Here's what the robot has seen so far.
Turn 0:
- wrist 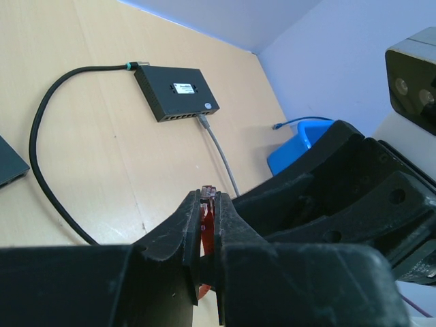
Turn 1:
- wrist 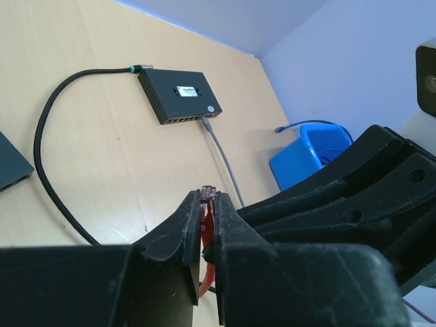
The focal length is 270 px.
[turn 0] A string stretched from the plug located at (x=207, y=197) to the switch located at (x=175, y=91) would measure 40 cm.
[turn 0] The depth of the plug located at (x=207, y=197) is 13 cm.
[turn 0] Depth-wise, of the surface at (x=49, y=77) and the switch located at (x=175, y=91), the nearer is the surface at (x=49, y=77).
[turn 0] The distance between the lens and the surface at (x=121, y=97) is 43 cm.
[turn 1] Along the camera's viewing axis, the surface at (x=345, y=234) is 13 cm out.
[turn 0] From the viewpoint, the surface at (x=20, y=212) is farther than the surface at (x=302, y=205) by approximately 10 cm.
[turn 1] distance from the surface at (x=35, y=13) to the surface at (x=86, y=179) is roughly 27 cm
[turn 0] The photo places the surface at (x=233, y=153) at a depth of 58 cm.
